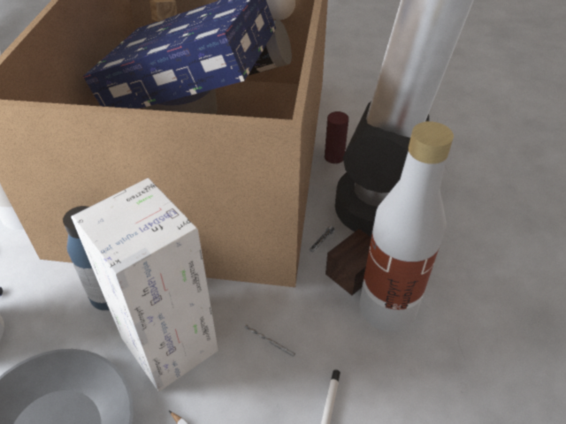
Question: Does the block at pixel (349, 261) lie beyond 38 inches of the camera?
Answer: no

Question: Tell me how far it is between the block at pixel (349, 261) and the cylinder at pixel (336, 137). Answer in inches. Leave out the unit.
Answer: 8

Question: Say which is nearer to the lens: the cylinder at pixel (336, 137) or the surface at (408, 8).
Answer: surface at (408, 8)

